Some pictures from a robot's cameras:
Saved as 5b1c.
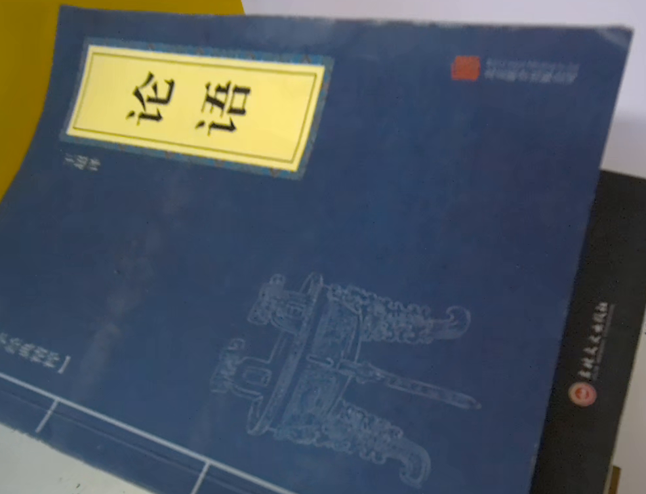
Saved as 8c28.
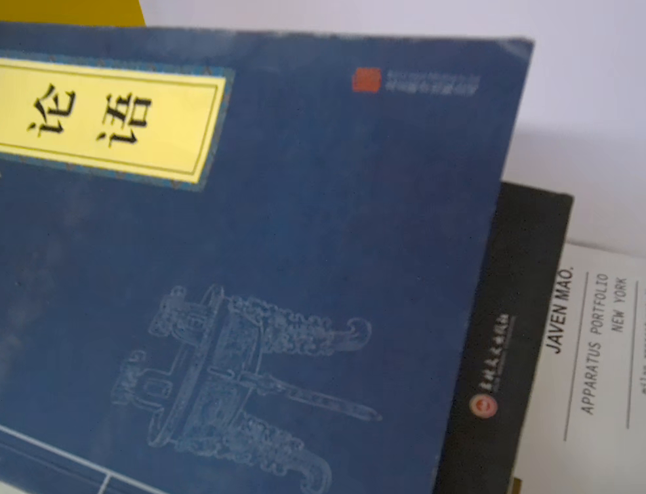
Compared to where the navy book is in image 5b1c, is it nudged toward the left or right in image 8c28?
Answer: Left
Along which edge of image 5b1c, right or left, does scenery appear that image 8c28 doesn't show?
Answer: Left
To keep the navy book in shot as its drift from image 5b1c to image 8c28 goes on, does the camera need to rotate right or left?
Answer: Left
